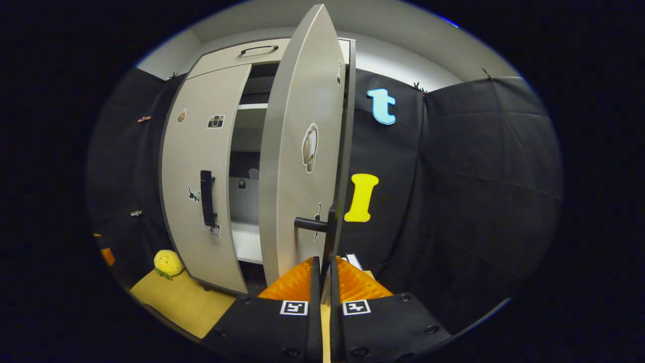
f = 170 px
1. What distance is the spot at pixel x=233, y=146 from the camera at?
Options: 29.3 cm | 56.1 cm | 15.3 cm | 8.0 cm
56.1 cm
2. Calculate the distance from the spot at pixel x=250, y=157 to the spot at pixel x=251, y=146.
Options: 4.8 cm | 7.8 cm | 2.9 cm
4.8 cm
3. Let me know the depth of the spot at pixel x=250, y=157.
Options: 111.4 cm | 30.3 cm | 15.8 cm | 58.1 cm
58.1 cm
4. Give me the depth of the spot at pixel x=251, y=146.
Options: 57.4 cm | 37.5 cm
57.4 cm
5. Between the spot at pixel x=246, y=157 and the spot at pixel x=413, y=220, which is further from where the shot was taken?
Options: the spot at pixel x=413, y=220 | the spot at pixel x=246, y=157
the spot at pixel x=413, y=220
